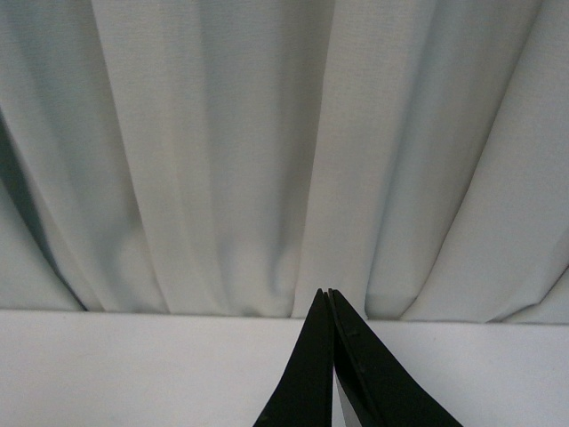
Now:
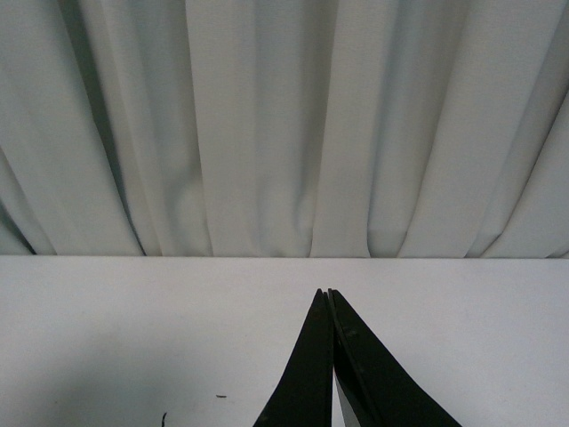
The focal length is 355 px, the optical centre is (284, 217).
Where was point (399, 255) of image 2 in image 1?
[404, 318]
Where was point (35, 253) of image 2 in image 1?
out of view
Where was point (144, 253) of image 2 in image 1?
[84, 309]
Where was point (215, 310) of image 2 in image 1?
[162, 402]
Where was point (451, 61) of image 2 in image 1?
[500, 86]
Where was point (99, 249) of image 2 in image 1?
[23, 302]
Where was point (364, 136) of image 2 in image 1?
[367, 190]
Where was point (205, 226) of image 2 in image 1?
[157, 281]
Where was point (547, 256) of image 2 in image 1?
out of view
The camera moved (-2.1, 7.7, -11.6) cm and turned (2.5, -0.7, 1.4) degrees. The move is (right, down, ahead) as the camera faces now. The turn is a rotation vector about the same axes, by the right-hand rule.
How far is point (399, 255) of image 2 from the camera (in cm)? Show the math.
Same point in image 1: (404, 318)
Lens distortion: small
Without the rotation = (404, 318) rotated by (-2.5, 0.7, -1.4) degrees = (413, 332)
Disparity in y = 332 - 255 = 77 px
Pixels from centre = 332 - 217 = 115 px
Depth = (focal length · move down - pixels from centre · move ahead) / disparity = (355 · 7.7 - 115 · (-11.6)) / 77 = (2733.5 - (-1334)) / 77 = 4067.5 / 77 = 52.8 cm
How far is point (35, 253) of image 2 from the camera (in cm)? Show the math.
Same point in image 1: out of view, so can't triangulate
Depth ≈ 53.9 cm
